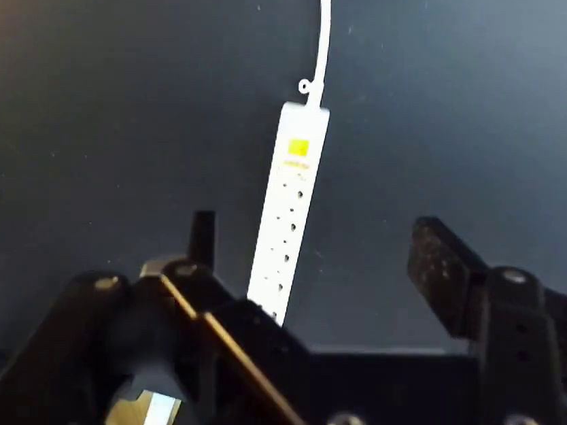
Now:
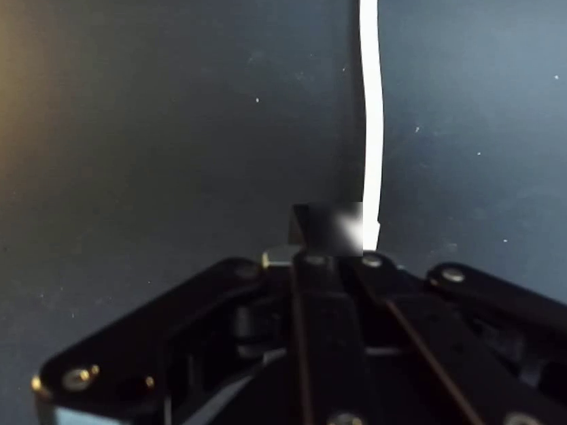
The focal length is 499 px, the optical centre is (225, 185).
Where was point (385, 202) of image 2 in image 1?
[329, 71]
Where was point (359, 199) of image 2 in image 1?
[314, 69]
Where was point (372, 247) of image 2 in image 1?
[320, 97]
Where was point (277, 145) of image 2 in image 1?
[268, 35]
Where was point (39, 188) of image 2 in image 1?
[116, 56]
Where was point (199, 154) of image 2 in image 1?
[221, 38]
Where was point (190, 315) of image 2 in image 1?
on the gripper
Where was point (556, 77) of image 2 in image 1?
[426, 2]
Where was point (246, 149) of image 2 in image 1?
[250, 37]
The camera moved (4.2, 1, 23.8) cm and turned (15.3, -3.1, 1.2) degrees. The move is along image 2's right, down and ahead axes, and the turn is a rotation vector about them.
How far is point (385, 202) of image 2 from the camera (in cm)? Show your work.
In image 1: (329, 71)
Lens distortion: small
With the camera's turn undone = (329, 71) rotated by (-15.3, 3.1, -1.2) degrees = (354, 203)
Disparity in x = 354 - 385 = -31 px
Pixels from centre = 354 - 225 = 129 px
Depth = (focal length * move right - pixels from centre * move ahead) / disparity = (499 * 4.2 - 129 * 23.8) / (-31) = (2095.8 - 3070.2) / (-31) = -974.4 / (-31) = 31.4 cm
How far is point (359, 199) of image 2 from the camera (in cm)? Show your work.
In image 1: (314, 69)
Lens distortion: small
With the camera's turn undone = (314, 69) rotated by (-15.3, 3.1, -1.2) degrees = (339, 202)
Disparity in x = 339 - 359 = -20 px
Pixels from centre = 339 - 225 = 114 px
Depth = (focal length * move right - pixels from centre * move ahead) / disparity = (499 * 4.2 - 114 * 23.8) / (-20) = (2095.8 - 2713.2) / (-20) = -617.4 / (-20) = 30.9 cm
